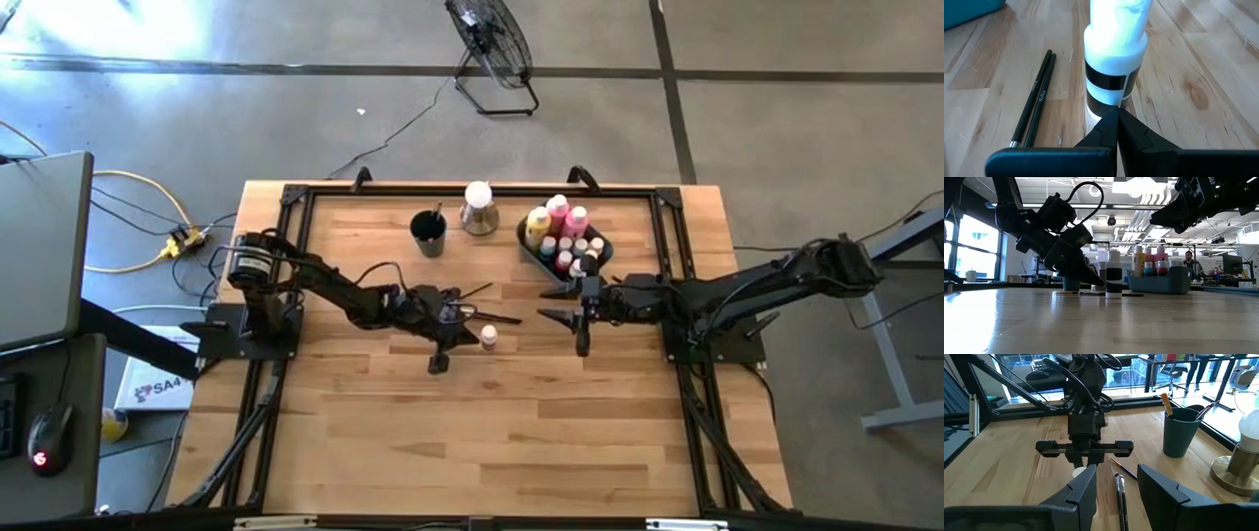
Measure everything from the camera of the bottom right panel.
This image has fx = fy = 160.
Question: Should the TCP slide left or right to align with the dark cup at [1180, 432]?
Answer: The answer is right.

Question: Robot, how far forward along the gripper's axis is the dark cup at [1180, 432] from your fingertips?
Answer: About 24.0 centimeters, forward only.

